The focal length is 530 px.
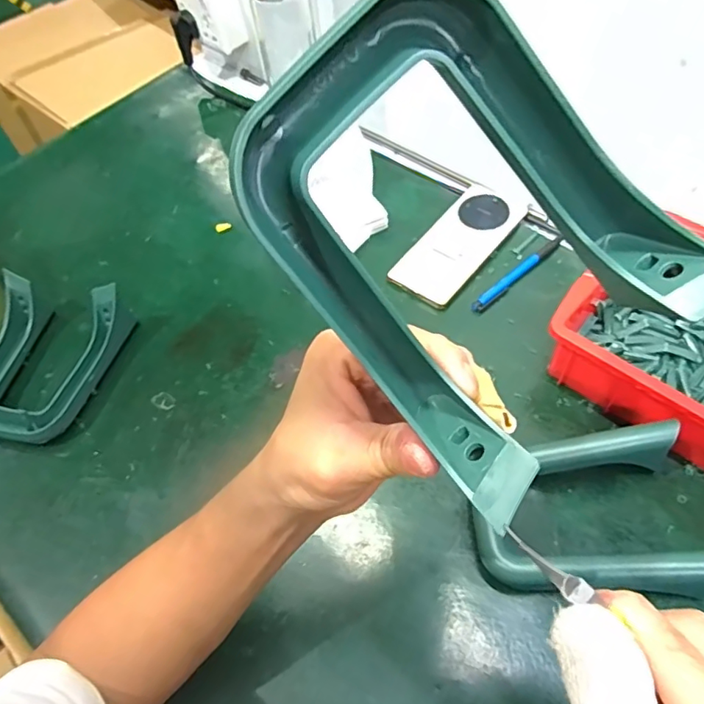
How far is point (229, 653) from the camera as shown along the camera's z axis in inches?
14.88

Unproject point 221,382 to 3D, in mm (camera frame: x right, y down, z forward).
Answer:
(-128, 32, 528)

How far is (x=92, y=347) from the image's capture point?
1.748 feet

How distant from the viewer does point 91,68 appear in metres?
0.985

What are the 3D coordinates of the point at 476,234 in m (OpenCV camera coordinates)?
(0.136, -0.125, 0.595)

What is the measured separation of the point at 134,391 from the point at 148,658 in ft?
0.962

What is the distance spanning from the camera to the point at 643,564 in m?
0.341

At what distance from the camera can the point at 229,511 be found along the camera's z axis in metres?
0.270

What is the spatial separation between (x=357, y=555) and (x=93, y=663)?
0.198 metres

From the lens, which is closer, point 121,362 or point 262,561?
point 262,561

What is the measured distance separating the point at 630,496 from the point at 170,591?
1.177 feet

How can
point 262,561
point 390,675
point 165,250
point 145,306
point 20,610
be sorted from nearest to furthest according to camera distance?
1. point 262,561
2. point 390,675
3. point 20,610
4. point 145,306
5. point 165,250

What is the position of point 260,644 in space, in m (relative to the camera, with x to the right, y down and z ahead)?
(-0.070, 0.221, 0.380)

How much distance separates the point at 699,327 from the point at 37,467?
2.007 feet

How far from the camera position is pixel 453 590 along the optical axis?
391 mm

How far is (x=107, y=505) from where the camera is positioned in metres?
0.462

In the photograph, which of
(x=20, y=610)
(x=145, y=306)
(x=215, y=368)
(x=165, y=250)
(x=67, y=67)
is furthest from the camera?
(x=67, y=67)

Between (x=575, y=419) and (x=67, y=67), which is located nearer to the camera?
(x=575, y=419)

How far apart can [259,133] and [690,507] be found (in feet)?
1.375

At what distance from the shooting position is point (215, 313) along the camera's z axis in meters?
0.587

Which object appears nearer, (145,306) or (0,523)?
(0,523)

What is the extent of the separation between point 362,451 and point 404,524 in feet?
0.757

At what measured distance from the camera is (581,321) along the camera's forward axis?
1.635 ft
